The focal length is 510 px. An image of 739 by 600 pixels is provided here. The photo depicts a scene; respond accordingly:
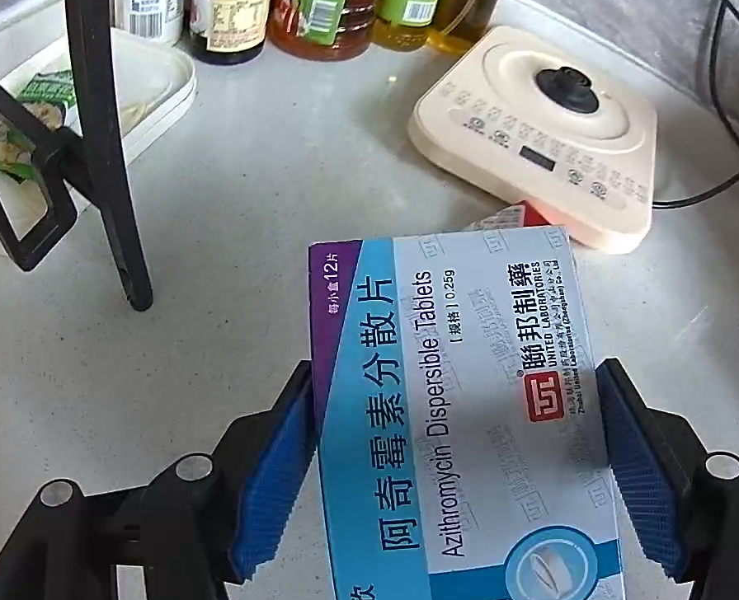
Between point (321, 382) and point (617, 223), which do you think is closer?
point (321, 382)

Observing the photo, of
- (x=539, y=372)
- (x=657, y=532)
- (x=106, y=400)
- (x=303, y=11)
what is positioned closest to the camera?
(x=657, y=532)

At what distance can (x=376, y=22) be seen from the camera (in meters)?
0.38

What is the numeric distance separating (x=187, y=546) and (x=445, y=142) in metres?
0.27

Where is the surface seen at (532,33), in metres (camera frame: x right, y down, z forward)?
(0.147, -0.250, 0.411)

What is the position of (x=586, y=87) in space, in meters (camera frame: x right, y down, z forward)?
(0.166, -0.164, 0.342)

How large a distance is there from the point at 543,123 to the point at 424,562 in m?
0.32

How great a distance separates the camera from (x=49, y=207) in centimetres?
18.8

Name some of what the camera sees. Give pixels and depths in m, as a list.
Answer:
- grey counter (260, 224): 0.264 m
- black rack (77, 41): 0.110 m

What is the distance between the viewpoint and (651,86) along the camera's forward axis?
0.39m

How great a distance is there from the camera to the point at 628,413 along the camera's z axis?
8.6 centimetres

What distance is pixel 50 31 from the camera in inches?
10.78

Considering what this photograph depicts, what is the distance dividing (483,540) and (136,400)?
6.43 inches

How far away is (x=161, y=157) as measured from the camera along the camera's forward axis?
0.28m

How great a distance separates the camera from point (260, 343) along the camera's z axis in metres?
0.23

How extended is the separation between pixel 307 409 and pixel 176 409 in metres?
0.12

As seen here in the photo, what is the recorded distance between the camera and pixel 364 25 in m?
0.35

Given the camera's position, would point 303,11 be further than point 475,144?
Yes
